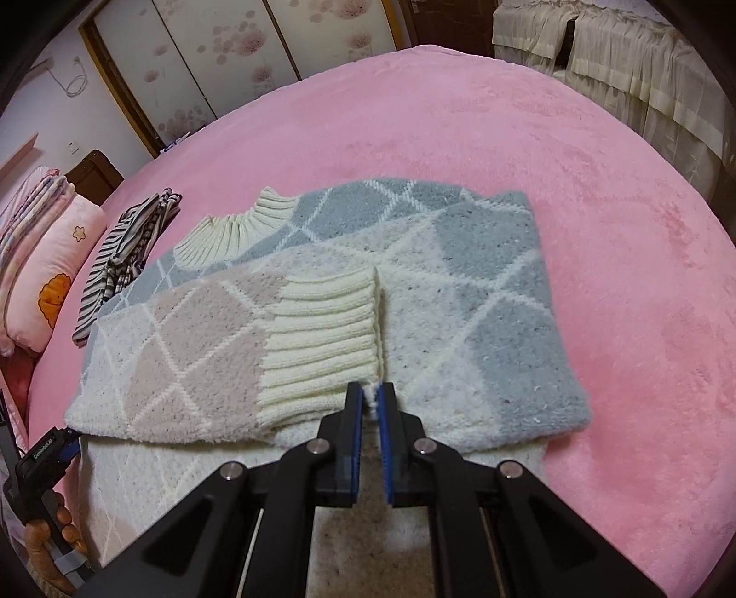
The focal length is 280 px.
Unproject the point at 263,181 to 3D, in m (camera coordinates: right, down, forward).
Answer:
(-0.135, -0.174, 0.311)

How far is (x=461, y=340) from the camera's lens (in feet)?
0.41

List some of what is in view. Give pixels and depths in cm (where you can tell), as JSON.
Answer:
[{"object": "collar", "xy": [239, 229], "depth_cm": 25.7}, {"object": "sweater", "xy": [483, 299], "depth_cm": 13.1}, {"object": "striped garment", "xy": [120, 257]}]

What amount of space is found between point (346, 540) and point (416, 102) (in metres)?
0.49

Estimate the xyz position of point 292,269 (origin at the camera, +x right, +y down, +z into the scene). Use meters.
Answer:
(-0.053, -0.032, 0.185)

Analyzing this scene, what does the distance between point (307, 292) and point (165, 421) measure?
0.417ft

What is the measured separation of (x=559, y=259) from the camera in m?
0.14

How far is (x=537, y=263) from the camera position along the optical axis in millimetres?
131

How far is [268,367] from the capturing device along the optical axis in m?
0.14

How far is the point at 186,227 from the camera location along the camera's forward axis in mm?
328

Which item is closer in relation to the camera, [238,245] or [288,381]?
[288,381]

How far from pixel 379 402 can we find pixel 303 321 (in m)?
0.07

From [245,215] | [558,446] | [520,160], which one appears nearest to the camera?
[558,446]

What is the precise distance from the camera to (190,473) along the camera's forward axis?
13.2 cm

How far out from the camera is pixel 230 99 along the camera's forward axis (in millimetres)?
1401

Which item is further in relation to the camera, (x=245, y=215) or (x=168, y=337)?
(x=245, y=215)

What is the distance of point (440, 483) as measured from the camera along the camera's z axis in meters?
0.06

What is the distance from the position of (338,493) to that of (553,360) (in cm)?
10.0
